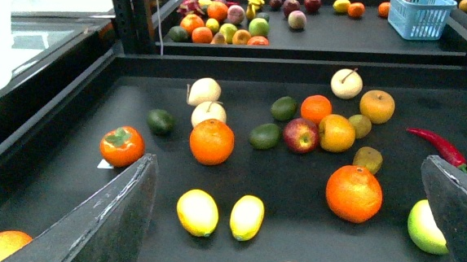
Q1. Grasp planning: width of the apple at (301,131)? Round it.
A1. 8 cm

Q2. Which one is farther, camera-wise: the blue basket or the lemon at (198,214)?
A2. the blue basket

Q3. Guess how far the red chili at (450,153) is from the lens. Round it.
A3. 71 cm

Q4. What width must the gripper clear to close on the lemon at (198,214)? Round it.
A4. 7 cm

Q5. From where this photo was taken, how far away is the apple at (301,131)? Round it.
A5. 72 cm

